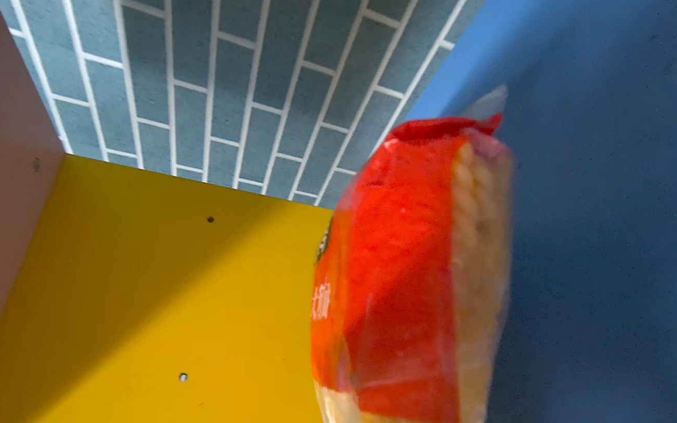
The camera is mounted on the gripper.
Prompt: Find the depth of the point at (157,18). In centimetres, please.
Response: 32.7

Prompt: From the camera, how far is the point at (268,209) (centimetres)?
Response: 33.9

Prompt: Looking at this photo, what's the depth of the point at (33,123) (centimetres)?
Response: 24.7

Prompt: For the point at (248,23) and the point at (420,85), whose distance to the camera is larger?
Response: point at (420,85)

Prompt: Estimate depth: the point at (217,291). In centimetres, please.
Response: 28.6

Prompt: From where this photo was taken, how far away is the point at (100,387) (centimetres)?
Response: 22.9

